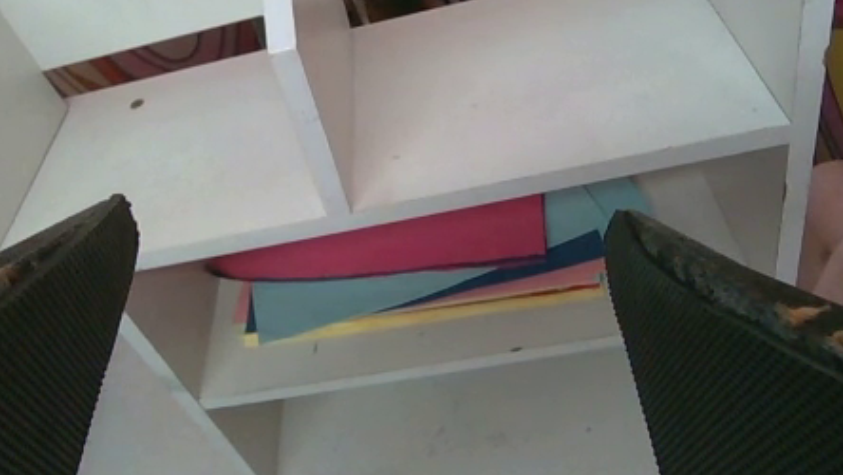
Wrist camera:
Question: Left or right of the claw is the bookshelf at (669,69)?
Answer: right

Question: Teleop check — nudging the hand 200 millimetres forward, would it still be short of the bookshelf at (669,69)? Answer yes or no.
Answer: no

